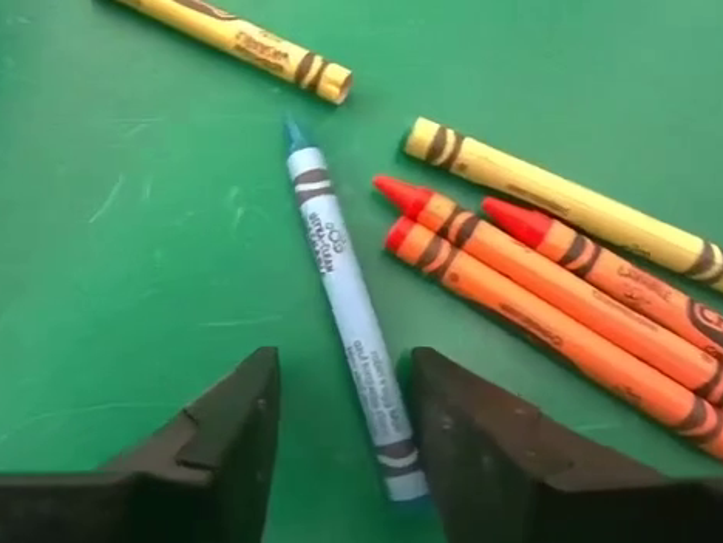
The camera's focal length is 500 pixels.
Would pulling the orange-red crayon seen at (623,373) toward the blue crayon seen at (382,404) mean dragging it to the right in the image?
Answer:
No.
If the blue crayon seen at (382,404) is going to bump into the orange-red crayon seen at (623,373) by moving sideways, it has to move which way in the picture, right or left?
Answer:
Right.
